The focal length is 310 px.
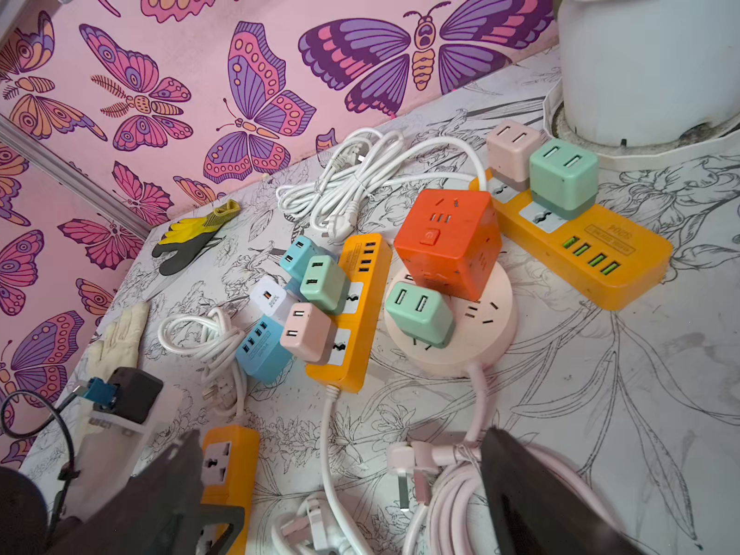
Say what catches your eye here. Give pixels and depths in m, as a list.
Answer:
- pink plug (306, 332): 0.269 m
- orange-red cube socket (448, 245): 0.230 m
- round pink socket (482, 332): 0.248 m
- green plug (323, 283): 0.289 m
- blue USB block (263, 353): 0.335 m
- longer orange strip (357, 356): 0.294 m

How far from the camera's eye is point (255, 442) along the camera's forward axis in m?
0.312

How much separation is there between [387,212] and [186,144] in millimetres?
481

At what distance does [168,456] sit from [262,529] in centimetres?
25.7

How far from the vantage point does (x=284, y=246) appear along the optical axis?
46.9 cm

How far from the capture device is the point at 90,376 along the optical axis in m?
0.506

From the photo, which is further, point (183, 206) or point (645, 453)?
point (183, 206)

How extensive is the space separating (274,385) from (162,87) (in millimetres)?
537

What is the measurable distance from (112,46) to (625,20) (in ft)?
2.238

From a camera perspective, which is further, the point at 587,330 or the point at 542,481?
the point at 587,330

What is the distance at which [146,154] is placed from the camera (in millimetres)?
630

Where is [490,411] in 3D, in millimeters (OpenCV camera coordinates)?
(90, 95, 247)

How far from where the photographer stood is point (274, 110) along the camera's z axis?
54.6 centimetres

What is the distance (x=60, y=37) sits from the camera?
46.6 cm

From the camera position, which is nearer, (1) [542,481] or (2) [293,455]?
(1) [542,481]

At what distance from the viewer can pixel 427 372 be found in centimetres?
28.0

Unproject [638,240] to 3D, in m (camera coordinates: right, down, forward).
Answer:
(0.185, -0.024, 0.235)

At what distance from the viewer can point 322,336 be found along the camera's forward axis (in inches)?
11.27
